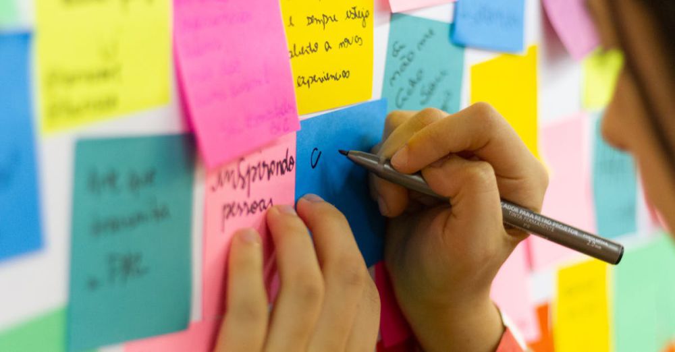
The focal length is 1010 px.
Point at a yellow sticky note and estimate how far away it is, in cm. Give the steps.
Location: (510, 92)
Edges: (494, 58), (537, 155)
Apparent size = √((537 − 494)² + (155 − 58)²) = 106 px
Actual size ≈ 6.0 cm
Depth = focal length × actual size / apparent size = 1010 × 6.0 / 106 = 57.2 cm
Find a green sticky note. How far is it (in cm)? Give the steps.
Location: (130, 240)
Edges: (118, 341), (142, 137)
Apparent size = √((142 − 118)² + (341 − 137)²) = 205 px
Actual size ≈ 7.8 cm
Depth = focal length × actual size / apparent size = 1010 × 7.8 / 205 = 38.4 cm
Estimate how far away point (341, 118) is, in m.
0.463
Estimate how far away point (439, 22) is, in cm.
51.0
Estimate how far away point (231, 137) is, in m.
0.403
